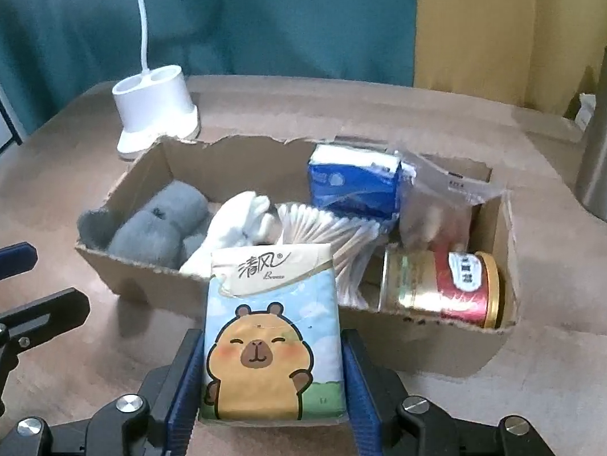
camera depth of the tissue pack at (274, 356) (meters): 0.104
required jaw opening for the tissue pack at (274, 356) (meters): 0.042
